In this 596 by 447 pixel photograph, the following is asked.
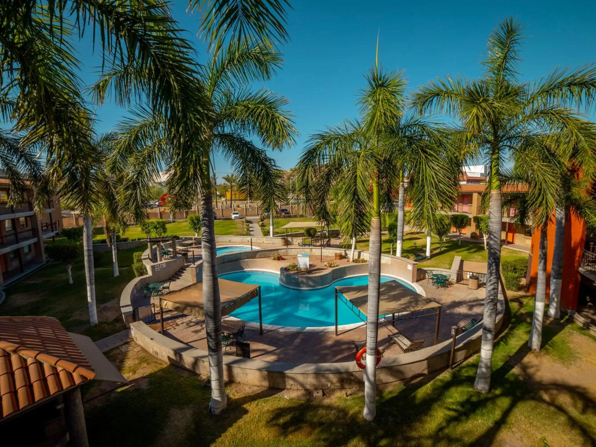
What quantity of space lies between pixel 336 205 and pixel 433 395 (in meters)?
6.01

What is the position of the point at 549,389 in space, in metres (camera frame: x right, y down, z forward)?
(7.09, 4.69, 8.25)

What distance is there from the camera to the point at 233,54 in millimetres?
6920

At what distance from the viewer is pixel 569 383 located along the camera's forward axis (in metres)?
8.52

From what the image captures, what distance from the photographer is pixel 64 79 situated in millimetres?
5195

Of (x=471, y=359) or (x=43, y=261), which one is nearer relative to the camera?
(x=471, y=359)

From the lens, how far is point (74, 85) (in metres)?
5.36

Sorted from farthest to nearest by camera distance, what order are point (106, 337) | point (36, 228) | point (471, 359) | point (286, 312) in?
1. point (36, 228)
2. point (286, 312)
3. point (106, 337)
4. point (471, 359)

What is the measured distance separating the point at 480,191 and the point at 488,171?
22.1 m

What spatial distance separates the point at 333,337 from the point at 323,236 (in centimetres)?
1656

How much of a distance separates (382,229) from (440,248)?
8.35 metres

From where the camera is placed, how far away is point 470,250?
2629 cm

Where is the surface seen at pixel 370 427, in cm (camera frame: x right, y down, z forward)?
(173, 488, 698)

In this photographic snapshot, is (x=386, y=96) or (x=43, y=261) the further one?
(x=43, y=261)

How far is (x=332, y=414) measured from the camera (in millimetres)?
7440

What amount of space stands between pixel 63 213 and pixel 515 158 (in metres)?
74.7

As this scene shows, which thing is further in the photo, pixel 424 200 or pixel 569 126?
pixel 569 126

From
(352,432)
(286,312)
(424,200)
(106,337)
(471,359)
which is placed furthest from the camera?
(286,312)

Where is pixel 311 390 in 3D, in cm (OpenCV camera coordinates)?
(38, 475, 831)

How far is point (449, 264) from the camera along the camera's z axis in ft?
71.7

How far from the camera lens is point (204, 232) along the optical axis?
22.8 ft

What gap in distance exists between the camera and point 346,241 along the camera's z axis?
22.0ft

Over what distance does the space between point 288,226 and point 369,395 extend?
122ft
